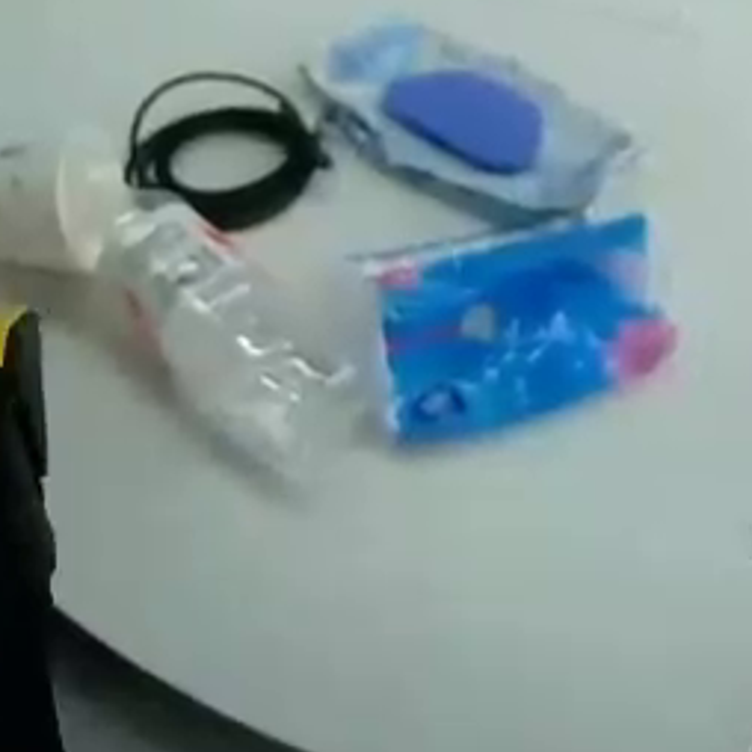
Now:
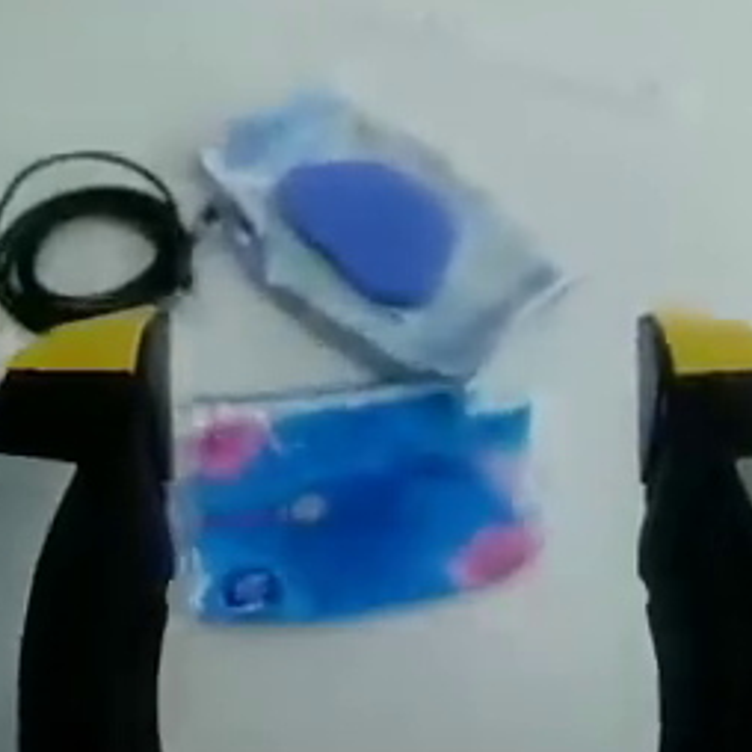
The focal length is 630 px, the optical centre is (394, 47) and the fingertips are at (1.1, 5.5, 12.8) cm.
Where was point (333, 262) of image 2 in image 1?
[443, 145]
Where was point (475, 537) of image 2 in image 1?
[619, 335]
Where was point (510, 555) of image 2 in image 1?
[652, 347]
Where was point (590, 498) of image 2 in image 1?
[706, 312]
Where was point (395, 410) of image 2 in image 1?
[526, 245]
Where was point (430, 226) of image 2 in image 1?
[520, 113]
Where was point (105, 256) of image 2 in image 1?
[235, 159]
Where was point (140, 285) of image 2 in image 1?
[275, 178]
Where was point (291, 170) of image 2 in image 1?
[391, 81]
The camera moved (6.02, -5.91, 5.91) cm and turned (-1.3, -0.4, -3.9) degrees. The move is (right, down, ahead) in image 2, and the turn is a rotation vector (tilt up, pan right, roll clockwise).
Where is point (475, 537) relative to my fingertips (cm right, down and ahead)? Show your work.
Same point in image 1: (619, 335)
Lens distortion: too large to triangulate
Depth by eye ≈ 18.0 cm
Right of the camera ≈ 3.0 cm
Down from the camera ≈ 18.2 cm
Offset = (right, down, depth) − fingertips = (3.0, 18.2, 18.0) − (1.1, 5.5, 12.8) = (1.9, 12.7, 5.2) cm
Between the fingers? no
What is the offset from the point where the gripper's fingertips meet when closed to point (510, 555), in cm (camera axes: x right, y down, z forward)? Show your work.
Same point in image 1: (652, 347)
Lens distortion: too large to triangulate
Depth by eye ≈ 17.5 cm
Right of the camera ≈ 4.3 cm
Down from the camera ≈ 19.0 cm
Offset = (right, down, depth) − fingertips = (4.3, 19.0, 17.5) − (1.1, 5.5, 12.8) = (3.2, 13.5, 4.7) cm
Between the fingers? no
